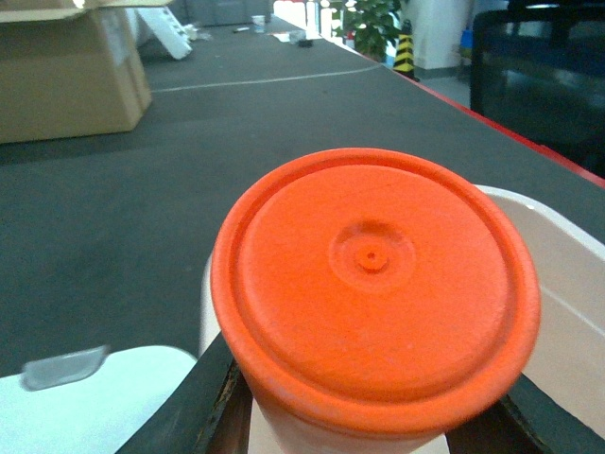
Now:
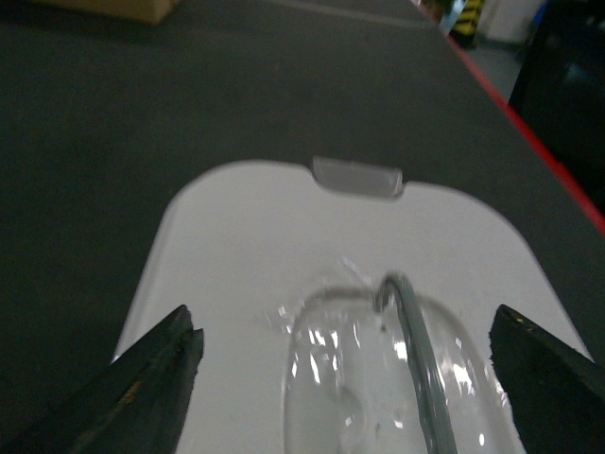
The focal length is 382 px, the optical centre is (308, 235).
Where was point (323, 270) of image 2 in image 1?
hidden
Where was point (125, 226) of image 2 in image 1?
[153, 311]
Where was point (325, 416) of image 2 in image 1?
hidden
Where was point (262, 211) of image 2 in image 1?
hidden
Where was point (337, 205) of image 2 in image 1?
hidden
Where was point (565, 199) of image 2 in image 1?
[563, 172]
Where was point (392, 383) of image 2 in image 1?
hidden
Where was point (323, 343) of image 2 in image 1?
hidden
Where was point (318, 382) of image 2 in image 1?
hidden
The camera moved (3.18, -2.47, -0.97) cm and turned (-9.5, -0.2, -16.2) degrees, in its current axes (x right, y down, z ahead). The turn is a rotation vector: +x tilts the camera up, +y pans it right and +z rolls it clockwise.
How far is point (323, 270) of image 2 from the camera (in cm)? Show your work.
Match in image 1: hidden, so can't triangulate
Depth by eye ≈ 21.2 cm
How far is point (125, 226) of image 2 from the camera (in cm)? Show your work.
Match in image 1: (153, 311)
Lens distortion: small
Corrected for the turn = (153, 311) rotated by (9.5, 0.2, 16.2) degrees = (150, 202)
Parallax in x = 150 - 125 = 25 px
Pixels from centre = 150 - 308 = -158 px
Depth = (focal length · move right - pixels from centre · move ahead) / parallax = (382 · 3.18 - (-158) · (-0.97)) / 25 = (1214.76 - 153.26) / 25 = 1061.5 / 25 = 42.5 cm
